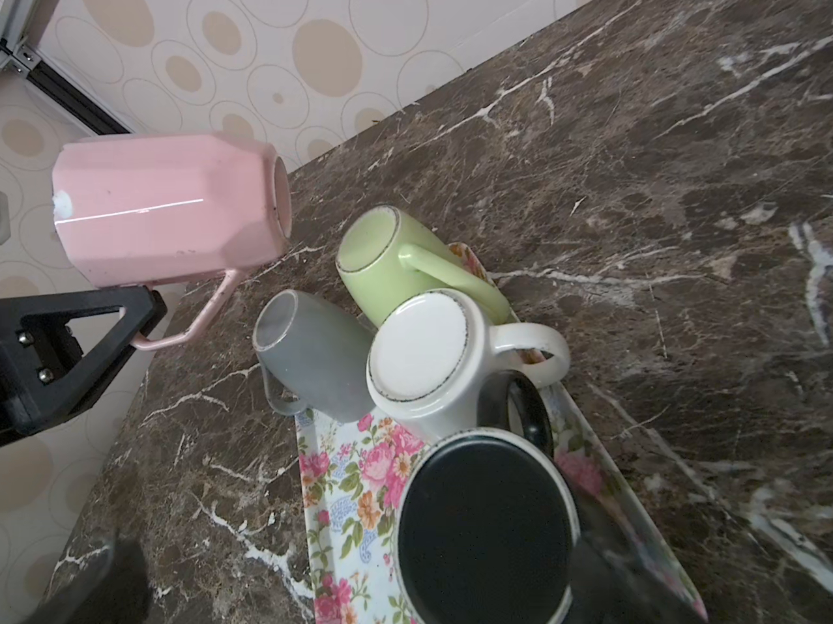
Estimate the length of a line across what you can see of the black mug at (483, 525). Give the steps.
Physical span ≈ 7.5 cm
Edges: (397, 531), (578, 519)
Apparent span = √((578 - 397)² + (531 - 519)²) = 181 px
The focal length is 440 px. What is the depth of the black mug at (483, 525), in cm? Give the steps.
Depth = focal length × physical span / apparent span = 440 × 7.5 / 181 = 18.2 cm
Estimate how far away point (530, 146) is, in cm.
40.8
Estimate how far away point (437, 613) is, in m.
0.166
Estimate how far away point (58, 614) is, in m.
0.069
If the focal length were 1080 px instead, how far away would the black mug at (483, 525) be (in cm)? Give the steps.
Depth = focal length × physical span / apparent span = 1080 × 7.5 / 181 = 44.8 cm
